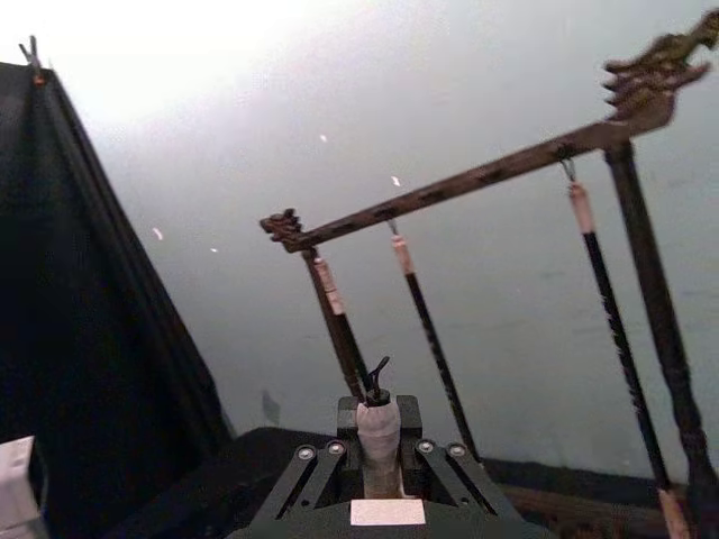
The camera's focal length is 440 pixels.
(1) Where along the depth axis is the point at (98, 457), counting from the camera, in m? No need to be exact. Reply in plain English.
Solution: It's roughly 0.87 m from the lens.
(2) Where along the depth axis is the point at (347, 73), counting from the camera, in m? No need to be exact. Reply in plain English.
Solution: It's roughly 0.51 m from the lens.
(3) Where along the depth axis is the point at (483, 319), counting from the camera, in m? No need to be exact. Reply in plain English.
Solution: It's roughly 0.50 m from the lens.
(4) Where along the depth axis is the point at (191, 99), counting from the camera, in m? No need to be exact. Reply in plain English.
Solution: It's roughly 0.70 m from the lens.
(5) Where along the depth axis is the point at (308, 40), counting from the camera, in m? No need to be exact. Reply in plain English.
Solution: It's roughly 0.53 m from the lens.
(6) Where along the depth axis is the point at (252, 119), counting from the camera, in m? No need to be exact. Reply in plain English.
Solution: It's roughly 0.63 m from the lens.
